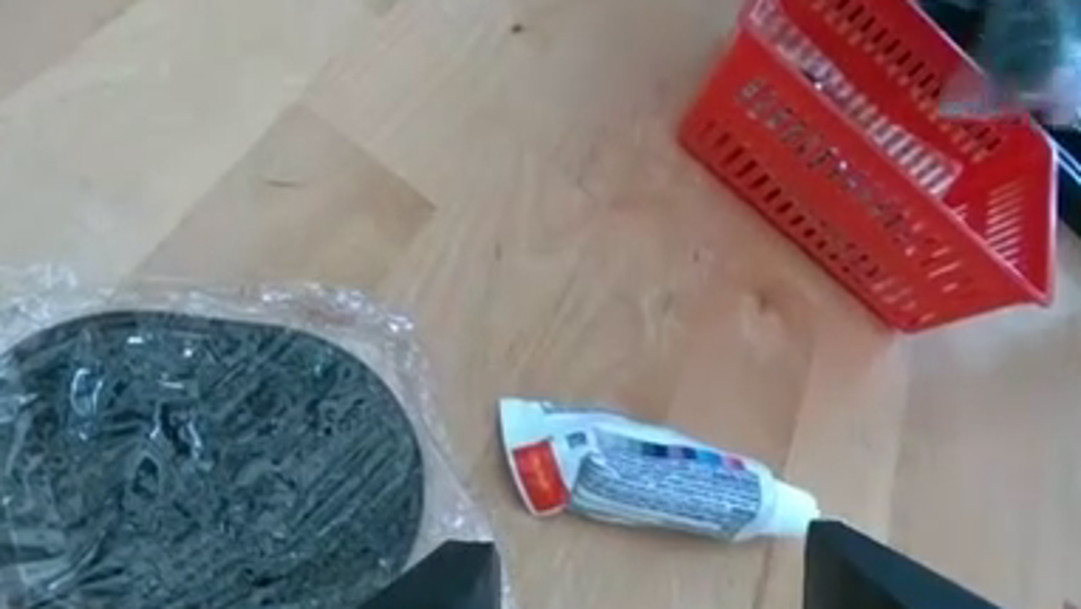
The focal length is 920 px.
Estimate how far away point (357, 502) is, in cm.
21.0
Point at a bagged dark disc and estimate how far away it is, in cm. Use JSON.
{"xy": [188, 454], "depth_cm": 19.3}
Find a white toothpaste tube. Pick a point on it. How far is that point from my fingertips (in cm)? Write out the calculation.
Where the fingertips would meet: at (647, 555), depth ~ 11.0 cm
White toothpaste tube: at (601, 465), depth ~ 24.2 cm
Forward = object depth - fingertip depth = 24.2 - 11.0 = 13.2 cm
Right of the fingertips ~ 0.0 cm
Down from the fingertips ~ 0.0 cm
Straight-line distance = sqrt(forward**2 + right**2 + down**2) = sqrt(13.2**2 + 0.0**2 + 0.0**2) = 13.2 cm
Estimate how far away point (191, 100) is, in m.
0.239
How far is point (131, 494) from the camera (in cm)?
18.4
